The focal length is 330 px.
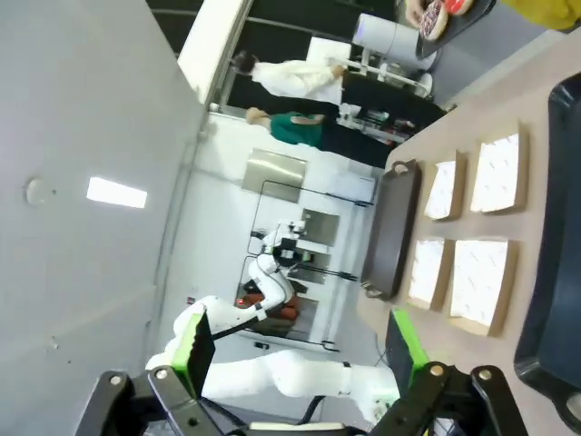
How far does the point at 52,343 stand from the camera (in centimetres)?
193.0

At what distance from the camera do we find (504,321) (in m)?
0.39

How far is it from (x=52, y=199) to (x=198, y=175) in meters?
2.79

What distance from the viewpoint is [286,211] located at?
14.741 feet

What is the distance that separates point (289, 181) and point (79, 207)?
2915mm

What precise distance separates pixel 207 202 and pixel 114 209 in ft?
5.93

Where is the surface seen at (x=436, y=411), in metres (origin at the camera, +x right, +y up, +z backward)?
(0.044, -0.056, -0.082)

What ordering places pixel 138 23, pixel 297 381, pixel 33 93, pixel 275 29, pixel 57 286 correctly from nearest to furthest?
pixel 297 381 → pixel 33 93 → pixel 57 286 → pixel 138 23 → pixel 275 29

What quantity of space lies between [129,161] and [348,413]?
3.31 m

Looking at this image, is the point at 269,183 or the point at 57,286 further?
the point at 269,183

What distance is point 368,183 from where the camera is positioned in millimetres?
4553

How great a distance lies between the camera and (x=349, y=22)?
4423 mm

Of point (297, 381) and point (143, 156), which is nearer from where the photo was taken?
point (297, 381)

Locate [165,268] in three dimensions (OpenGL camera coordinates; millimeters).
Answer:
(-1653, -562, -4085)

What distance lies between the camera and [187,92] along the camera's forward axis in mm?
3720

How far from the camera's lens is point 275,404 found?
3991mm

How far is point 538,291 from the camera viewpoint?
1.029 ft

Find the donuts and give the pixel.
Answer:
(438,12)
